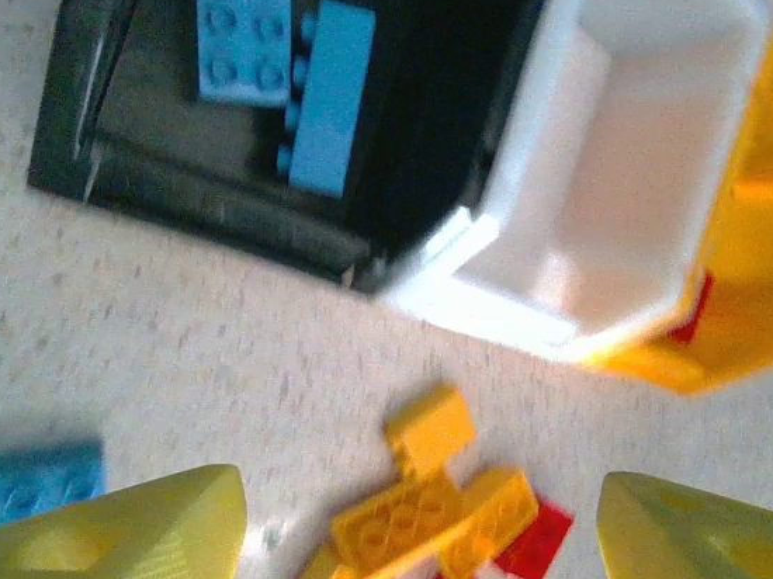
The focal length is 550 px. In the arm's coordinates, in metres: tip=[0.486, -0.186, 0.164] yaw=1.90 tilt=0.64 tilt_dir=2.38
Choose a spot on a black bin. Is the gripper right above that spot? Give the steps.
Black bin: at (148, 172)
Spot straight below the gripper: (214, 323)
Gap right in the picture ≈ -0.025 m
Gap up in the picture ≈ 0.058 m
Picture right, in the arm's axes = (cos(yaw), sin(yaw)) = (cos(1.90), sin(1.90)) = (-0.323, 0.946)
Picture up, in the arm's axes = (-sin(yaw), cos(yaw)) = (-0.946, -0.323)
Move = gap right × picture right + gap up × picture up = -0.025 × (-0.323, 0.946) + 0.058 × (-0.946, -0.323) = (-0.047, -0.042) m
Goal = tip + move = (0.486, -0.186) + (-0.047, -0.042) = (0.439, -0.228) m
Length of the move = √((-0.047)² + (-0.042)²) = 0.063 m
Lined up (within 0.02 m)? 0.063 ≥ 0.02, so no
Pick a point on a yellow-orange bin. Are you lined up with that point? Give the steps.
Yellow-orange bin: at (766, 242)
Spot straight below the gripper: (214, 323)
Gap right in the picture ≈ 0.311 m
Gap up in the picture ≈ 0.020 m
Picture right, in the arm's axes = (cos(yaw), sin(yaw)) = (cos(1.90), sin(1.90)) = (-0.323, 0.946)
Picture up, in the arm's axes = (-sin(yaw), cos(yaw)) = (-0.946, -0.323)
Move = gap right × picture right + gap up × picture up = 0.311 × (-0.323, 0.946) + 0.020 × (-0.946, -0.323) = (-0.119, 0.288) m
Goal = tip + move = (0.486, -0.186) + (-0.119, 0.288) = (0.367, 0.102) m
Length of the move = √((-0.119)² + 0.288²) = 0.312 m
Lined up (within 0.02 m)? 0.312 ≥ 0.02, so no
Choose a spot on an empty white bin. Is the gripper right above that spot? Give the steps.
Empty white bin: at (638, 172)
Spot straight below the gripper: (214, 323)
Gap right in the picture ≈ 0.195 m
Gap up in the picture ≈ 0.060 m
Picture right, in the arm's axes = (cos(yaw), sin(yaw)) = (cos(1.90), sin(1.90)) = (-0.323, 0.946)
Picture up, in the arm's axes = (-sin(yaw), cos(yaw)) = (-0.946, -0.323)
Move = gap right × picture right + gap up × picture up = 0.195 × (-0.323, 0.946) + 0.060 × (-0.946, -0.323) = (-0.120, 0.165) m
Goal = tip + move = (0.486, -0.186) + (-0.120, 0.165) = (0.366, -0.021) m
Length of the move = √((-0.120)² + 0.165²) = 0.204 m
Lined up (within 0.02 m)? 0.204 ≥ 0.02, so no
